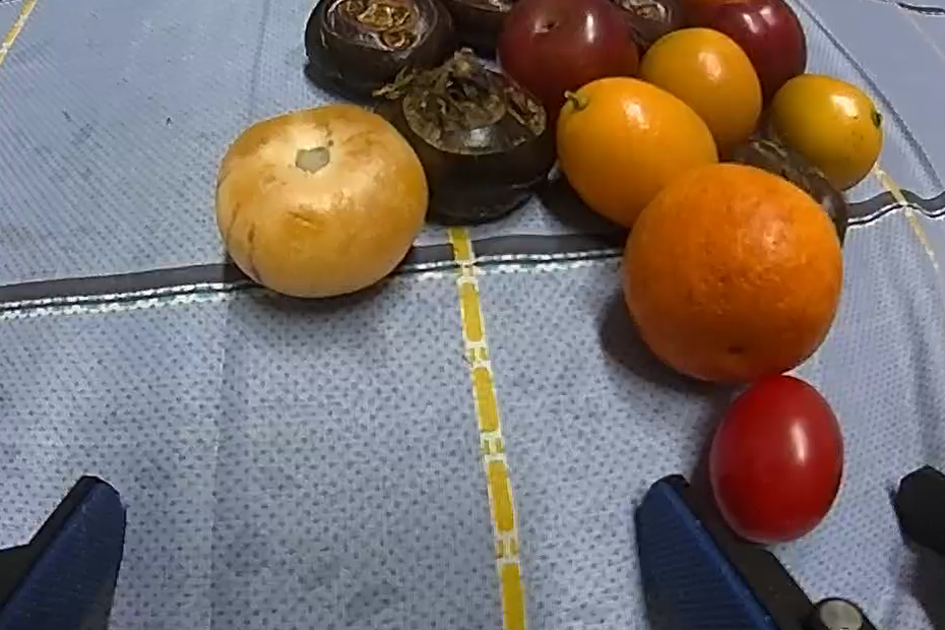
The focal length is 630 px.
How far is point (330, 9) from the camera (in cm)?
16.3
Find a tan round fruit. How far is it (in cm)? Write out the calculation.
Location: (318, 194)
Endpoints: (217, 223), (426, 181)
Size in pixels = sqrt((426 - 217)**2 + (223 - 181)**2) = 213 px
Actual size ~ 4.2 cm
Depth = focal length * actual size / size in pixels = 630 * 4.2 / 213 = 12.4 cm
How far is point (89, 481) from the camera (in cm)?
10.2
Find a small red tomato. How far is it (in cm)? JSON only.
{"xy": [775, 447], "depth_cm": 9.3}
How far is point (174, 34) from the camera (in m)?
0.194
